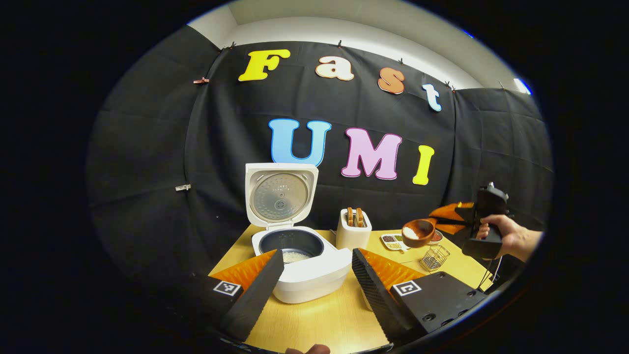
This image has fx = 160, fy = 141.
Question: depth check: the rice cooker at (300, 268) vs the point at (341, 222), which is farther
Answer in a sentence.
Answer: The point at (341, 222), it's more distant.

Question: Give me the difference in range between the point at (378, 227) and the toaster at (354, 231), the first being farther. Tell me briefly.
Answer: Looks like 13.6 in.

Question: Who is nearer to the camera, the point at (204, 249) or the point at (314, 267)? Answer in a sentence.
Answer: That's the point at (314, 267).

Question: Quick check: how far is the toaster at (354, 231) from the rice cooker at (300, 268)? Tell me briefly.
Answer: Roughly 12.5 in in a straight line.

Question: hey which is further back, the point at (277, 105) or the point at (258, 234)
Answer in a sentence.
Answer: I'd go with the point at (277, 105).

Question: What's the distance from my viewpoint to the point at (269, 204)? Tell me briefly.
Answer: 19.3 in or so.

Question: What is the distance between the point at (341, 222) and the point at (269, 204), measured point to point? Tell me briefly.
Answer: Just about 12.1 in.

